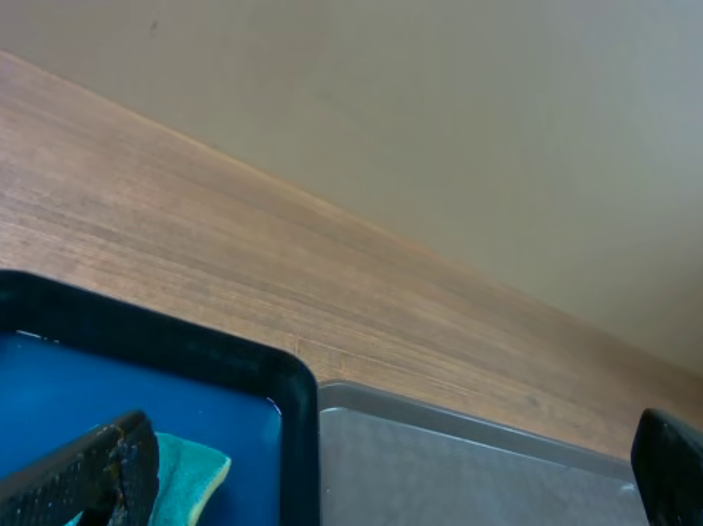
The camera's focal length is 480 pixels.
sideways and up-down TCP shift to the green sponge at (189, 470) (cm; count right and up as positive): [-9.3, -10.7]
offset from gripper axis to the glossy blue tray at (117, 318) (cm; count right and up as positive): [-15.4, -6.9]
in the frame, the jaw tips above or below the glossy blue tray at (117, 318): below
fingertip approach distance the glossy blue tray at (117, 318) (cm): 15.2
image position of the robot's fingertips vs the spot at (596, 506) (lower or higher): higher
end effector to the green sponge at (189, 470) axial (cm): 8.3
